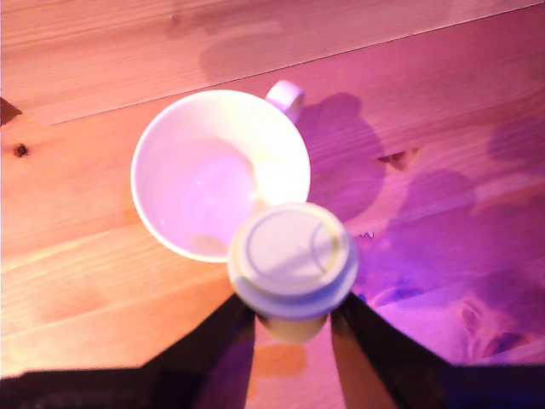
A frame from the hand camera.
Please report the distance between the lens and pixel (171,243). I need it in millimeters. about 163 millimeters
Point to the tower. not visible
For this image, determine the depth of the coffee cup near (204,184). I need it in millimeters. about 244 millimeters
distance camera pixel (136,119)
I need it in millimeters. about 260 millimeters
